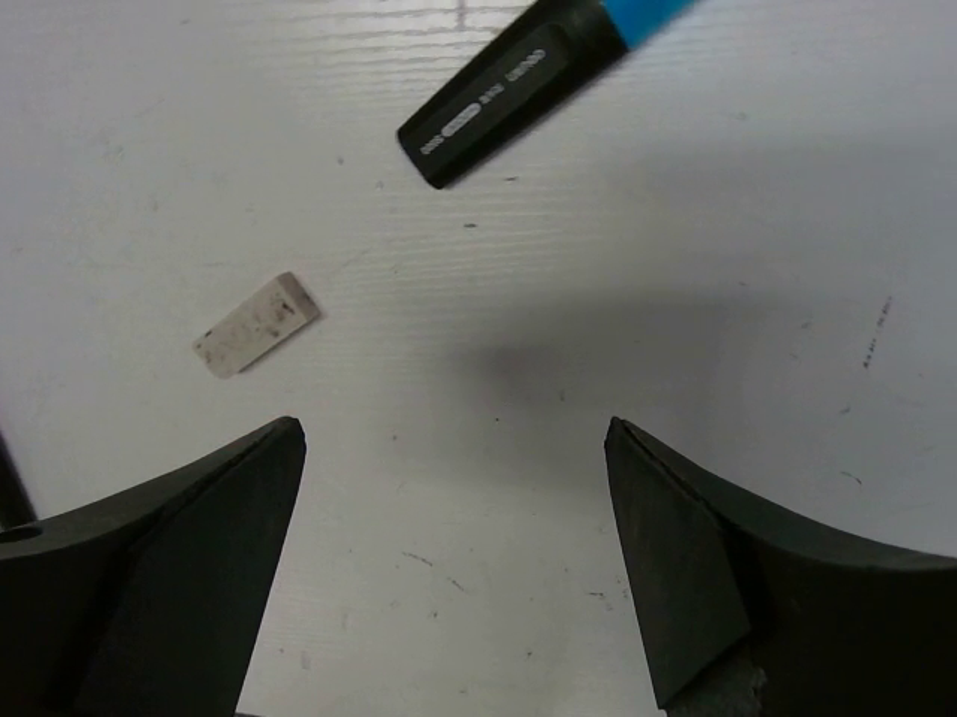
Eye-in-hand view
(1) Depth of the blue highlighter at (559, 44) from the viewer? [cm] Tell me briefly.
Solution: 16.5 centimetres from the camera.
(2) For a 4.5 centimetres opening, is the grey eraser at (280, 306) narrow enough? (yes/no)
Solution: yes
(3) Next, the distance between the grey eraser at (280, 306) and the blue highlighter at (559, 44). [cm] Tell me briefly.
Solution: About 13.4 centimetres apart.
